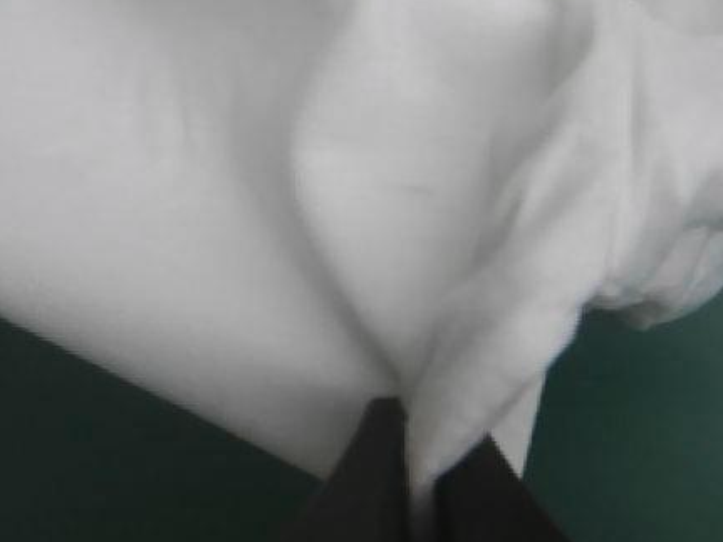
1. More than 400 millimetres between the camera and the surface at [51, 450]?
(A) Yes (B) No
B
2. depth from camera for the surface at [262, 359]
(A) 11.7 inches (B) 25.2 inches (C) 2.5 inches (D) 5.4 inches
D
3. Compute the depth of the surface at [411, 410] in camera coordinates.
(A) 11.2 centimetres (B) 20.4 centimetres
A
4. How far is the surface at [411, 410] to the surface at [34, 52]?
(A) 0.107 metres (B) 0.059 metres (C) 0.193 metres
A
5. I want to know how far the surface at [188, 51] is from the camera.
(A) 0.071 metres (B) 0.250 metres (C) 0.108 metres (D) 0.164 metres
D
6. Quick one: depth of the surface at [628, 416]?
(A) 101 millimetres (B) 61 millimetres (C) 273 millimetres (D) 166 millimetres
D
